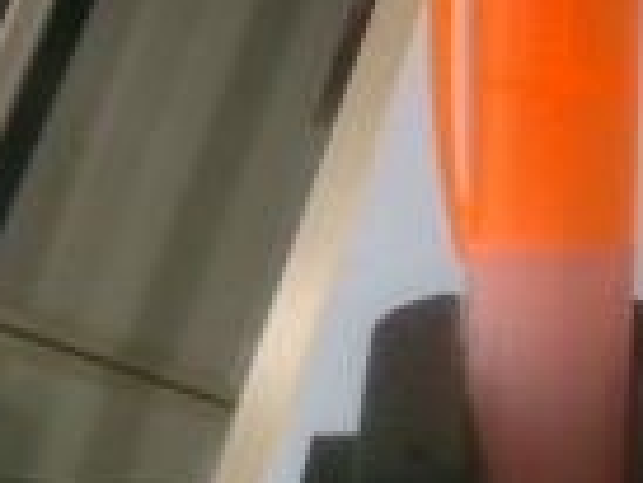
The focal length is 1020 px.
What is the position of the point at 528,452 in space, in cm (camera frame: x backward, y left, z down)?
(-8.3, -1.7, 1.8)

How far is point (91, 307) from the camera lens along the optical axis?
1.543 meters

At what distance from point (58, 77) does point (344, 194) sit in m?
0.732

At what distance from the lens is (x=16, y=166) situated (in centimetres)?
117.6

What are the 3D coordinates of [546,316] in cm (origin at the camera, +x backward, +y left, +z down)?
(-8.0, -1.8, 0.6)

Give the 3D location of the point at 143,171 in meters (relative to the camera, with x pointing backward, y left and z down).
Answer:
(-1.590, 0.263, -0.103)

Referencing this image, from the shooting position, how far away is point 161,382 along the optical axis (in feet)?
5.185

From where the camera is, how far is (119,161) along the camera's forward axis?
1.576m

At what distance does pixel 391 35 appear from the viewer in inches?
22.76

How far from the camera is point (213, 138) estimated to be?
164.6 centimetres

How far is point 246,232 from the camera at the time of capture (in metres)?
1.667

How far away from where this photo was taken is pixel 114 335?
61.15 inches

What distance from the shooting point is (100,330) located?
1.545 metres
